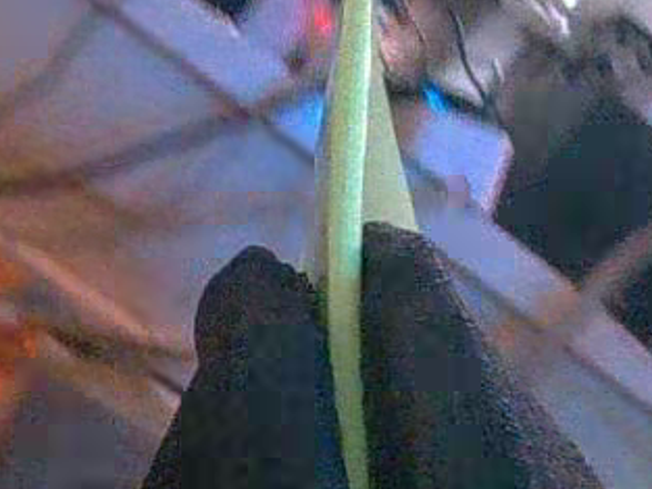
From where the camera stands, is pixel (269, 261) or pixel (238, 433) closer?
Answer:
Pixel (238, 433).
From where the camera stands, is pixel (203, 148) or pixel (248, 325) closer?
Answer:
Pixel (248, 325).
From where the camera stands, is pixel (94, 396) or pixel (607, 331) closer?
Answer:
Pixel (94, 396).
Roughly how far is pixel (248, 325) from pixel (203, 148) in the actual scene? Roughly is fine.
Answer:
44 cm.
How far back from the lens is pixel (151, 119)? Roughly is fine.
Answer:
49 cm.
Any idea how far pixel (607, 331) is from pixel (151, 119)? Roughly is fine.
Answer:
32 cm.
